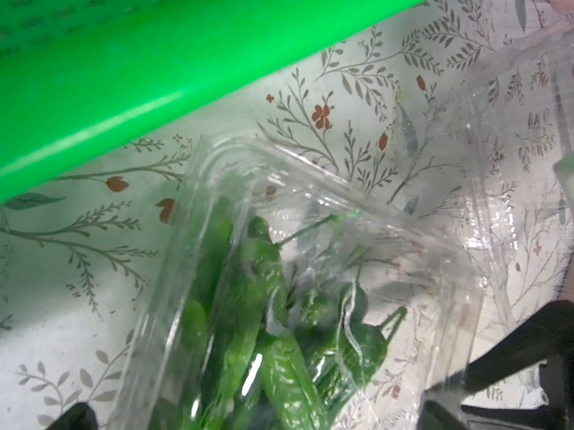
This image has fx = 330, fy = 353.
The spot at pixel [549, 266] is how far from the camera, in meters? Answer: 0.325
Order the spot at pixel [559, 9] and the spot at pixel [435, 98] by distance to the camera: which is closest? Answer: spot at pixel [435, 98]
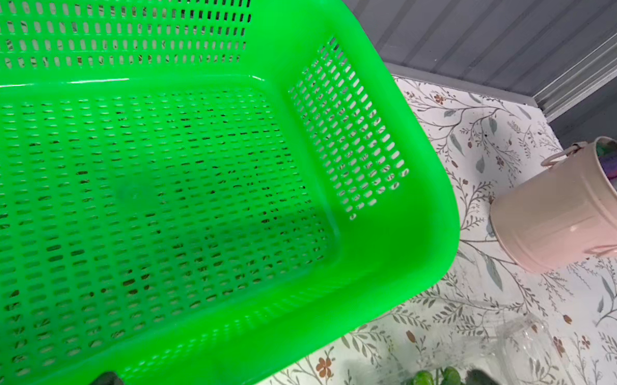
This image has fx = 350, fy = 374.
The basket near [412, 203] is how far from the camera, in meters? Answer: 0.253
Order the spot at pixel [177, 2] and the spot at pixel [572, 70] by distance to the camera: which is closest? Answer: spot at pixel [177, 2]
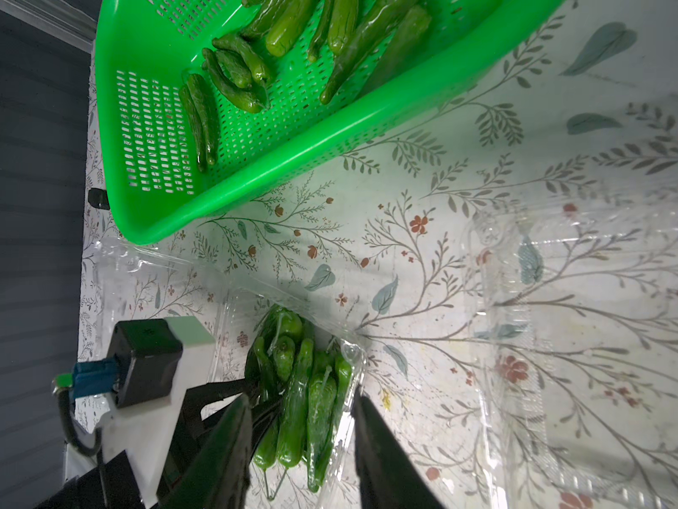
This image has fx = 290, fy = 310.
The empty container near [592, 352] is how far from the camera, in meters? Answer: 0.185
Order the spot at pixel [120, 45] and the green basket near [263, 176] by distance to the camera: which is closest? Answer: green basket near [263, 176]
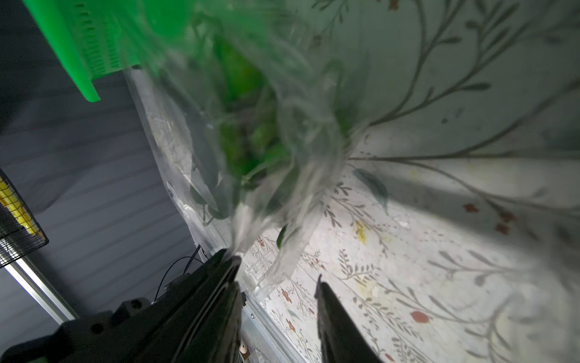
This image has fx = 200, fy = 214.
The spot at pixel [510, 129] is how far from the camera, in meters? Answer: 0.065
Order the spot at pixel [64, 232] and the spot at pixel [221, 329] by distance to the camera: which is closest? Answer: spot at pixel [221, 329]
